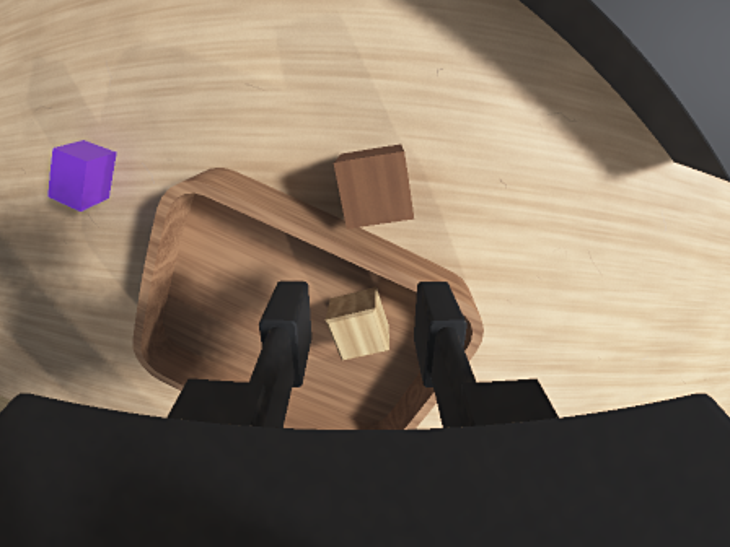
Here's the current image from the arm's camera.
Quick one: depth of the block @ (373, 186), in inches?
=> Around 6 inches.
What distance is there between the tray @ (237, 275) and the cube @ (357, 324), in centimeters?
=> Around 7 centimeters.
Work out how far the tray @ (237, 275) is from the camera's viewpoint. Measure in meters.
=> Around 0.19 meters.
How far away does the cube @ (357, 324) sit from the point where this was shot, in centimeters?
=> Around 17 centimeters.
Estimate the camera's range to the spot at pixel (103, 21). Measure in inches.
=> Around 5 inches.
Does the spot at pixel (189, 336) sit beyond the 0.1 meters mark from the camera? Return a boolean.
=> True
